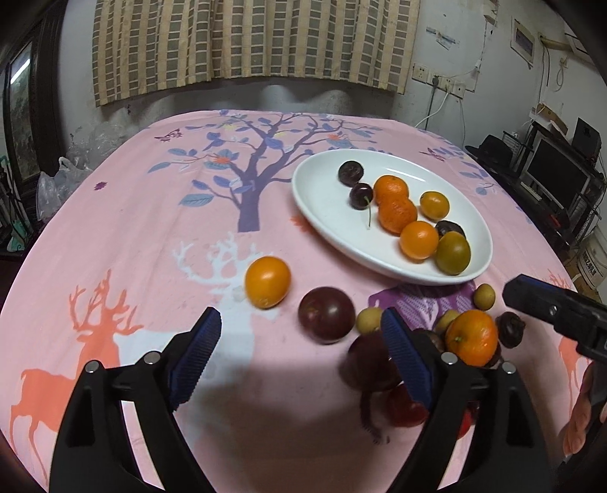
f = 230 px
Distance of the tangerine at (471,337) from the lens, in meters?
=> Close to 0.111 m.
narrower than 0.024 m, the dark plum at (326,314)? Yes or no?
=> no
Quick check: width of the orange tomato at (267,281), in meters?
=> Best guess: 0.035 m.
hey which is further back, the dark plum at (326,314) or the white oval plate at (326,212)
=> The white oval plate is deeper.
